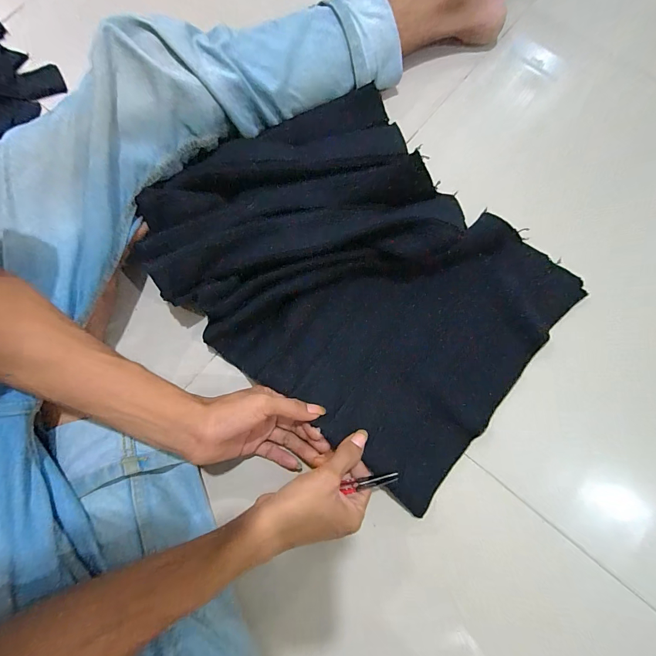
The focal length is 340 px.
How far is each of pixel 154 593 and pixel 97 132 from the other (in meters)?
0.411

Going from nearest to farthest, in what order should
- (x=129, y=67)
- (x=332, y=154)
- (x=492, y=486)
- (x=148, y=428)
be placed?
(x=148, y=428) < (x=129, y=67) < (x=492, y=486) < (x=332, y=154)

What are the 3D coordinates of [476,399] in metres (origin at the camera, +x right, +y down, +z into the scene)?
(0.174, 0.085, 0.397)

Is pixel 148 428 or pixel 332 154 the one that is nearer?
pixel 148 428

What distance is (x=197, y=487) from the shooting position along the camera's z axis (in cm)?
39.0

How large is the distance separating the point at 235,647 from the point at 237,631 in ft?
0.036

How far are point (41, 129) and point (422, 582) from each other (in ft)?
1.953

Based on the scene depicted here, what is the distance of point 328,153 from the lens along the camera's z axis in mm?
422

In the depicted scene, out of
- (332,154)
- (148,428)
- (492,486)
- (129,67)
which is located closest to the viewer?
(148,428)

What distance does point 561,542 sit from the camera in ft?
1.216

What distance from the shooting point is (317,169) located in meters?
0.417

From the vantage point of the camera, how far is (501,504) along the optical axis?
0.376 meters

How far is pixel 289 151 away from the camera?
415mm

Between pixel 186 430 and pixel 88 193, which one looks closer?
pixel 186 430

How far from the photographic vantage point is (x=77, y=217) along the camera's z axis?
0.342 m

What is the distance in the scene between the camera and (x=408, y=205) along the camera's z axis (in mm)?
383

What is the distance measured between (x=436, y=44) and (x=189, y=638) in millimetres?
759

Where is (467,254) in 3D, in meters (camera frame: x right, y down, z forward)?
(0.167, -0.087, 0.403)

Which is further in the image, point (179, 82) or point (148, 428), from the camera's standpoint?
point (179, 82)

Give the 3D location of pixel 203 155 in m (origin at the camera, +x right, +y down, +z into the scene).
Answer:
(-0.144, -0.200, 0.389)

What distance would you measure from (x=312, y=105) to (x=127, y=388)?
1.283ft

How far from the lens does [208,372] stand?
0.405 meters

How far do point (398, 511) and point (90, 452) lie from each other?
32.2 cm
